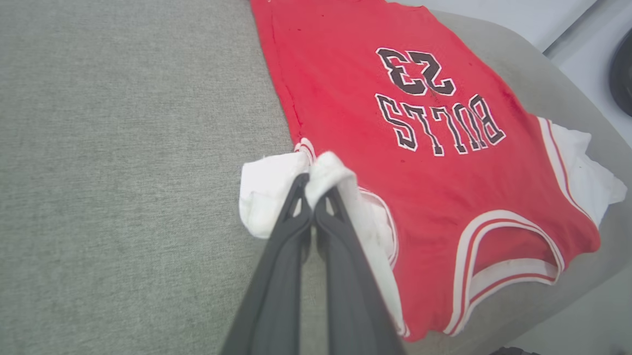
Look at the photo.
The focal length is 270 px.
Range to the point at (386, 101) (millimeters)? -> Maybe 274 mm.
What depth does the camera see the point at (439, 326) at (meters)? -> I'd say 0.193 m.
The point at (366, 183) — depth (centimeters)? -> Roughly 21.9 cm.
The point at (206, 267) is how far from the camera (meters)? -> Close to 0.168 m.
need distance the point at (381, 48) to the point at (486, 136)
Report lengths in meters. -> It comes to 0.163 m.
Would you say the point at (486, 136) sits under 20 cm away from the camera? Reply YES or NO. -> NO
